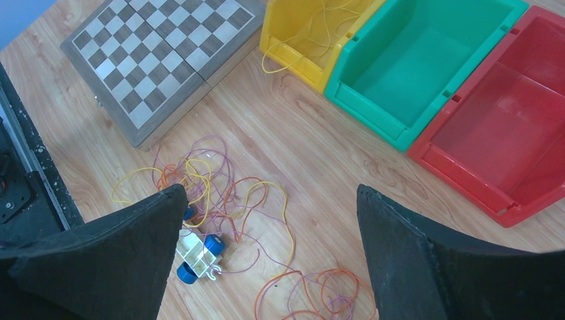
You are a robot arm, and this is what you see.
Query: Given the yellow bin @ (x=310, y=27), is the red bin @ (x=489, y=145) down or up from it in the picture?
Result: Down.
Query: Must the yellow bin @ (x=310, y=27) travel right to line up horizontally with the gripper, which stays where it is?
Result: No.
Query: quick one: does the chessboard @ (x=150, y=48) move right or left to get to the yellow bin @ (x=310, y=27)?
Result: Right.
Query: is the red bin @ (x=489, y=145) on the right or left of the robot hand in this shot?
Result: Right.
